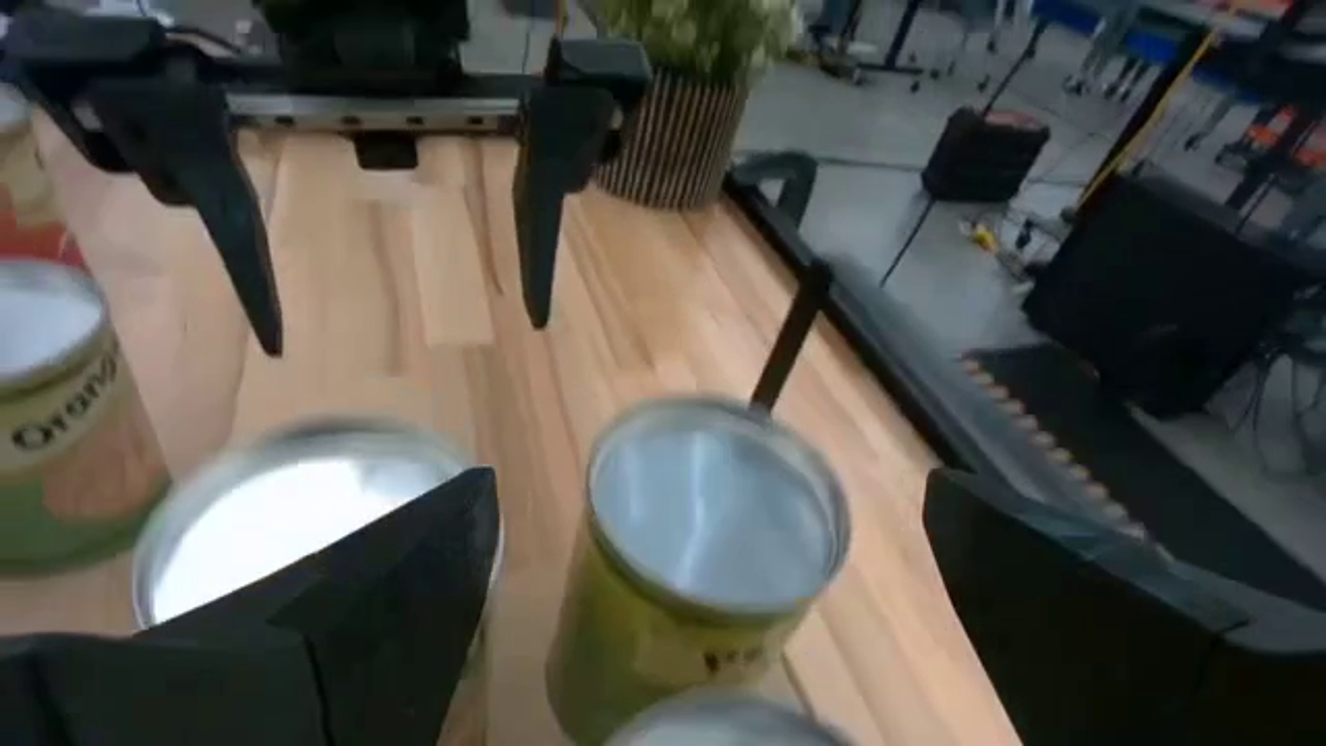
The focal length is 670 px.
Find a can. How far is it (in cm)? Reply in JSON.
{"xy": [85, 477], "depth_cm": 24.2}
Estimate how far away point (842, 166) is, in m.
3.300
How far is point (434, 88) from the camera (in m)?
0.228
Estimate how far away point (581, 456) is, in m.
0.364
